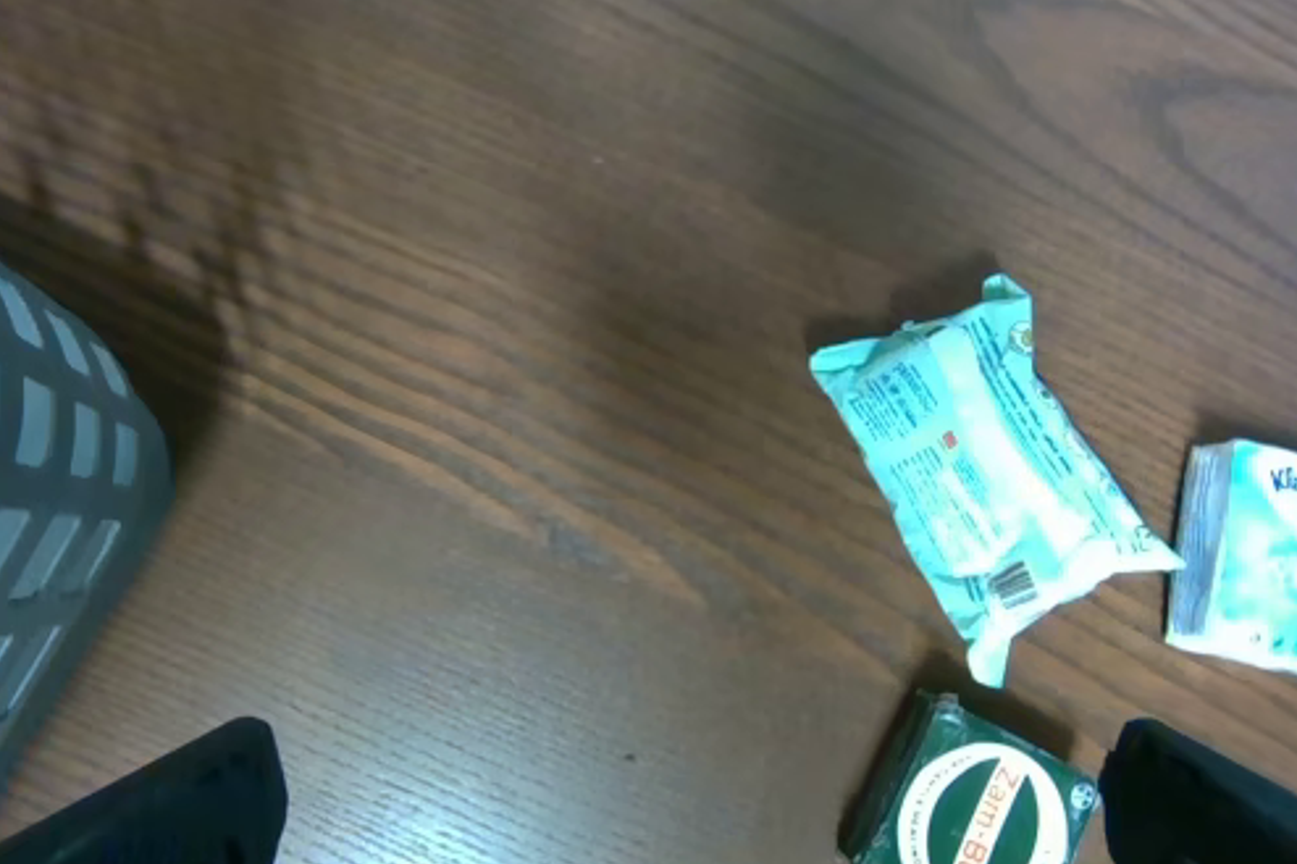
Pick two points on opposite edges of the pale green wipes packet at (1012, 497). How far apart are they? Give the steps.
True size ≈ 10.0 cm
Edges: (921, 323), (1067, 600)
Size in the image = √((1067 − 921)² + (600 − 323)²) = 313 px
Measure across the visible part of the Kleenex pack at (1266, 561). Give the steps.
True size ≈ 7.3 cm
Edges: (1253, 662), (1281, 451)
Size in the image = √((1281 − 1253)² + (662 − 451)²) = 213 px
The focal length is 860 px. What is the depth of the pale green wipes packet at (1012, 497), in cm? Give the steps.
Depth = focal length × true size / size in the image = 860 × 10.0 / 313 = 27.5 cm
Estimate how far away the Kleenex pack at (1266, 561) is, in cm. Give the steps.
Depth = focal length × true size / size in the image = 860 × 7.3 / 213 = 29.5 cm
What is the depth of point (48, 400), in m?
0.192
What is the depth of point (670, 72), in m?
0.320
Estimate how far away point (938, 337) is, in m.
0.282
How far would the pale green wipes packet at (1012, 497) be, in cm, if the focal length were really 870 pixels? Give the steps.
Depth = focal length × true size / size in the image = 870 × 10.0 / 313 = 27.8 cm
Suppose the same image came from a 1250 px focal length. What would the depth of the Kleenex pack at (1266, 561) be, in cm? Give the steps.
Depth = focal length × true size / size in the image = 1250 × 7.3 / 213 = 42.8 cm
